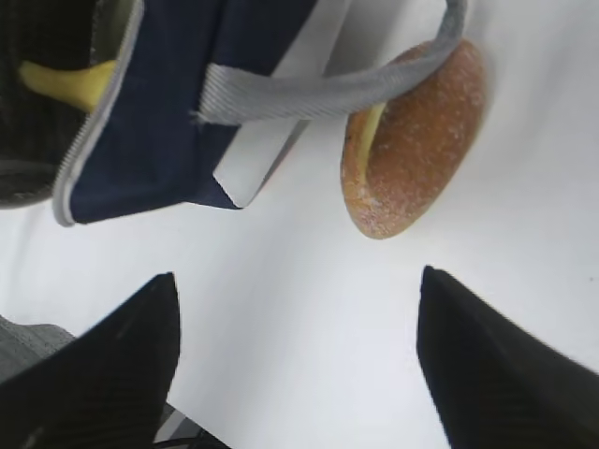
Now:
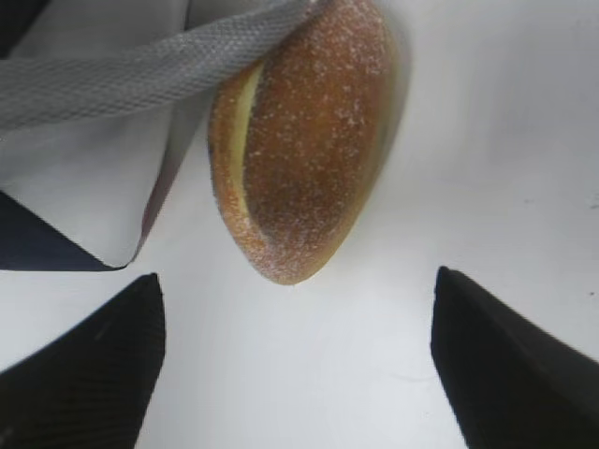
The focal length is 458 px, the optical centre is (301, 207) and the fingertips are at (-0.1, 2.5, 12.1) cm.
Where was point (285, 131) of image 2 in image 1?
[409, 134]
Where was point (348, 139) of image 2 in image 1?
[451, 147]
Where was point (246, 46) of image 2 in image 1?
[405, 80]
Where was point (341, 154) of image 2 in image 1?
[445, 156]
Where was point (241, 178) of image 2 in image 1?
[367, 160]
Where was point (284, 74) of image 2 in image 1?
[416, 95]
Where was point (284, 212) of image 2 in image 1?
[397, 188]
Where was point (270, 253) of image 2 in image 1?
[373, 215]
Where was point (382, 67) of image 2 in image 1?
[481, 100]
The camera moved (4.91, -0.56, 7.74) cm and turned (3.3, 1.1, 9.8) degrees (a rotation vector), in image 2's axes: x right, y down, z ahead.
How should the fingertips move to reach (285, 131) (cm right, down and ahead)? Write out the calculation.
Match in image 1: (409, 134)
Lens distortion: small
Without the rotation = (409, 134) rotated by (-3.3, -1.1, -9.8) degrees = (387, 145)
Parallax in x = 387 - 285 = 102 px
Pixels from centre = 387 - 301 = 86 px
Depth = (focal length · move right - pixels from centre · move ahead) / parallax = (458 · 4.91 - 86 · 7.74) / 102 = (2248.78 - 665.64) / 102 = 1583.14 / 102 = 15.5 cm
Right of the camera = (x - centre x) · depth / focal length = (285 - 301) · 15.5 / 458 = -0.5 cm
Down from the camera = (y - centre y) · depth / focal length = (131 - 207) · 15.5 / 458 = -2.6 cm
Offset = (right, down, depth) - fingertips = (-0.5, -2.6, 15.5) - (-0.1, 2.5, 12.1) = (-0.4, -5.1, 3.4) cm
If I closed now, would that point be between the fingertips? no
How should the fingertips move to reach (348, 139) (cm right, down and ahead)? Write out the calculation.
Match in image 1: (451, 147)
Lens distortion: small
Without the rotation = (451, 147) rotated by (-3.3, -1.1, -9.8) degrees = (430, 150)
Parallax in x = 430 - 348 = 82 px
Pixels from centre = 430 - 301 = 129 px
Depth = (focal length · move right - pixels from centre · move ahead) / parallax = (458 · 4.91 - 129 · 7.74) / 82 = (2248.78 - 998.46) / 82 = 1250.32 / 82 = 15.2 cm
Right of the camera = (x - centre x) · depth / focal length = (348 - 301) · 15.2 / 458 = 1.6 cm
Down from the camera = (y - centre y) · depth / focal length = (139 - 207) · 15.2 / 458 = -2.3 cm
Offset = (right, down, depth) - fingertips = (1.6, -2.3, 15.2) - (-0.1, 2.5, 12.1) = (1.7, -4.8, 3.1) cm
If I closed now, would that point be between the fingertips? no
